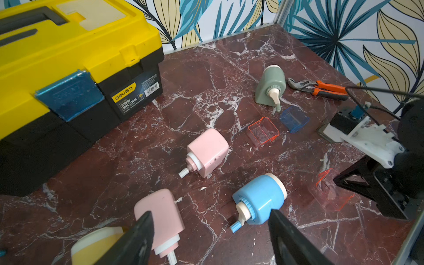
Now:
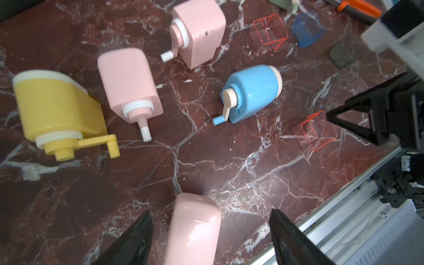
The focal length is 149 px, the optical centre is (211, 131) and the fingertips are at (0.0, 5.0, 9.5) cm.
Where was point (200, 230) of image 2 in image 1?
out of view
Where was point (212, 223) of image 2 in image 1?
out of view
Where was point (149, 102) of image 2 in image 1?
[176, 236]
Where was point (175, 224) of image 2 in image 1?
out of view
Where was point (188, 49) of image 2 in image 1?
[201, 170]
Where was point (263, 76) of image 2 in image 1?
[268, 187]
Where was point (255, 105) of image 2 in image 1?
[267, 216]
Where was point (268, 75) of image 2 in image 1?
[272, 185]
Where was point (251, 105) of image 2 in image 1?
[263, 216]
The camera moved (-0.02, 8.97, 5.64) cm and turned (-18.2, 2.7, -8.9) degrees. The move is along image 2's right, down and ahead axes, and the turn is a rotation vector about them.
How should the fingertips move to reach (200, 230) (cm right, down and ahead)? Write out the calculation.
Match in image 1: out of view, so can't triangulate
Estimated depth ≈ 15.6 cm
Right of the camera ≈ -1.2 cm
Down from the camera ≈ 9.8 cm
Offset = (right, down, depth) - fingertips = (-1.2, 9.8, 15.6) - (0.0, 5.0, 9.5) = (-1.2, 4.8, 6.1) cm
Would the fingertips close on that exact spot? no
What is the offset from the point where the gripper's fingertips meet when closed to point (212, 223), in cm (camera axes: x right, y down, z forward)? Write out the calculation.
Match in image 1: out of view, so can't triangulate
Estimated depth ≈ 16.0 cm
Right of the camera ≈ 0.1 cm
Down from the camera ≈ 9.3 cm
Offset = (right, down, depth) - fingertips = (0.1, 9.3, 16.0) - (0.0, 5.0, 9.5) = (0.1, 4.3, 6.5) cm
Would the fingertips close on that exact spot? no
